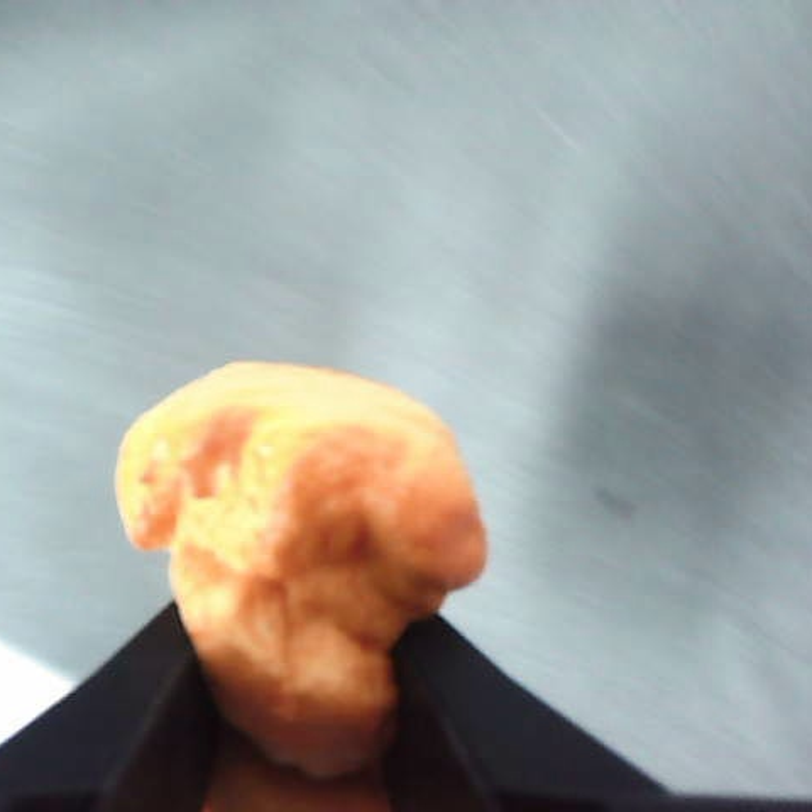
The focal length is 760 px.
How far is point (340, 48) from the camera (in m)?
0.287
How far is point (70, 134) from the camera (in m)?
0.339
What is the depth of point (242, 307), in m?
0.298
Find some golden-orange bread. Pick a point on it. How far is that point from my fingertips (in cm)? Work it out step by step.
Where the fingertips would meet: pixel (298, 586), depth ≈ 12.3 cm
Golden-orange bread: pixel (303, 523), depth ≈ 8.3 cm
Ahead = object depth - fingertip depth = 8.3 - 12.3 = -4.0 cm
Right of the fingertips ≈ 0.0 cm
Down from the fingertips ≈ -1.7 cm
Straight-line distance = √(ahead² + right² + down²) = √((-4.0)² + 0.0² + (-1.7)²) = 4.3 cm
